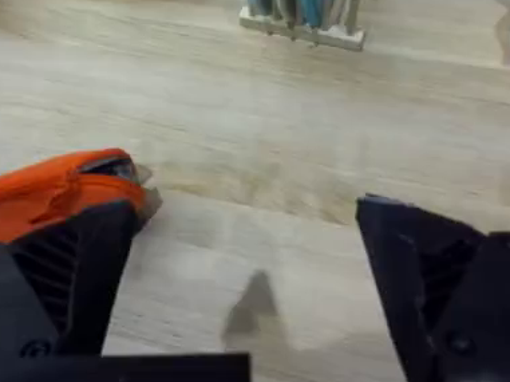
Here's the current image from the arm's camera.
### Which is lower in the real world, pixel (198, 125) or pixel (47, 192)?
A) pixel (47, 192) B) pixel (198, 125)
B)

